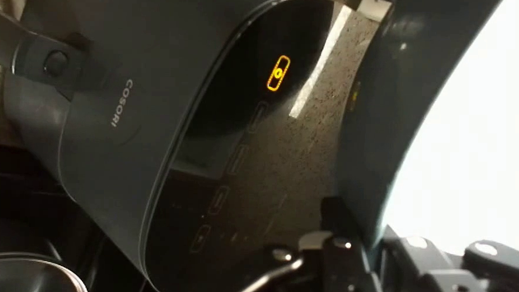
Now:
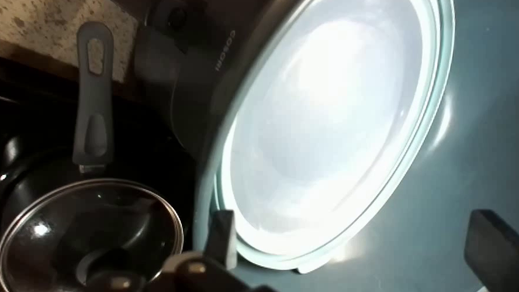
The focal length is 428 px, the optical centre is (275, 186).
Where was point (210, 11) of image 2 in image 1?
[97, 52]
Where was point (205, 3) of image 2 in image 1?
[90, 41]
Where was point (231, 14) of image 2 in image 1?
[125, 59]
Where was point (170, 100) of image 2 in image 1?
[57, 155]
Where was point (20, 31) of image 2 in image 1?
out of view
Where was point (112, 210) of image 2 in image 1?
out of view
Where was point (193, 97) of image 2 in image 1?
[86, 154]
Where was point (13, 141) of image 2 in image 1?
out of view
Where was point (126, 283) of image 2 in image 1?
on the gripper
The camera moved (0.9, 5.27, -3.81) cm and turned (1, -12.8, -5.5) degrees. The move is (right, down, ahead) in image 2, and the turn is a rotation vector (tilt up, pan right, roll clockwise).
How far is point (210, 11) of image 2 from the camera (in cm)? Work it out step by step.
In image 1: (97, 52)
Lens distortion: small
Corrected for the turn = (97, 52) rotated by (-1, 12.8, 5.5) degrees = (214, 57)
Parallax in y = 57 − 11 = 46 px
Pixels from centre = 57 − 186 = -129 px
Depth = (focal length × move down − pixels from centre × move ahead) / parallax = (428 × 5.27 − (-129) × (-3.81)) / 46 = (2255.56 − 491.49) / 46 = 1764.07 / 46 = 38.3 cm
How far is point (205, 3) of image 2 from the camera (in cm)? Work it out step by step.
In image 1: (90, 41)
Lens distortion: small
Corrected for the turn = (90, 41) rotated by (-1, 12.8, 5.5) degrees = (209, 47)
Parallax in y = 47 − 3 = 44 px
Pixels from centre = 47 − 186 = -139 px
Depth = (focal length × move down − pixels from centre × move ahead) / parallax = (428 × 5.27 − (-139) × (-3.81)) / 44 = (2255.56 − 529.59) / 44 = 1725.97 / 44 = 39.2 cm
